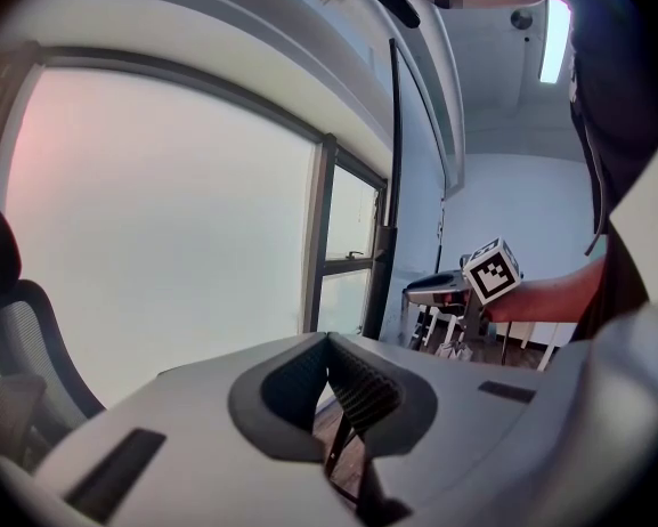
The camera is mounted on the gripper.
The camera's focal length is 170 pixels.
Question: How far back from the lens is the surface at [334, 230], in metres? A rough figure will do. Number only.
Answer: 1.24

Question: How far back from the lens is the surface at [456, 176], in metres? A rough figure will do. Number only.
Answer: 1.77

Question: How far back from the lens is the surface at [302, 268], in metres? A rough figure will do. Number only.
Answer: 1.12

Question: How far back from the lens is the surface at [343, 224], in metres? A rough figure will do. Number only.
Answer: 1.31

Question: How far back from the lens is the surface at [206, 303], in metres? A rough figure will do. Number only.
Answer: 0.69

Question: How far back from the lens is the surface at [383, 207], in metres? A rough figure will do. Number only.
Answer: 1.64

